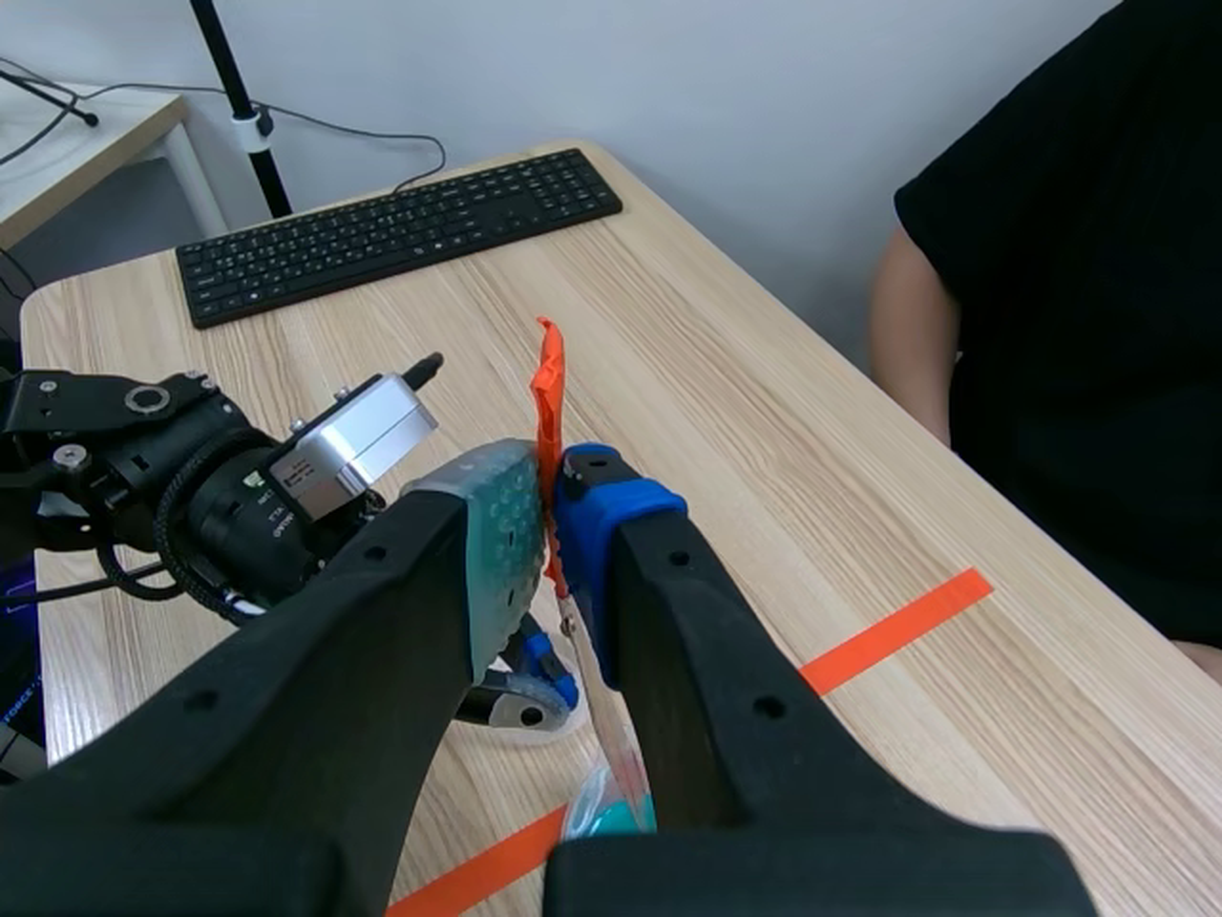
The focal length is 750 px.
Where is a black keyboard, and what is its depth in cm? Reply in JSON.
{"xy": [294, 258], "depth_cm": 69.2}
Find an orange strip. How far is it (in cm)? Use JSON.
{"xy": [510, 858], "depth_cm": 38.1}
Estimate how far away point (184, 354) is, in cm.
63.1
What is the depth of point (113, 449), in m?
0.29
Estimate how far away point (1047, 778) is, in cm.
40.6
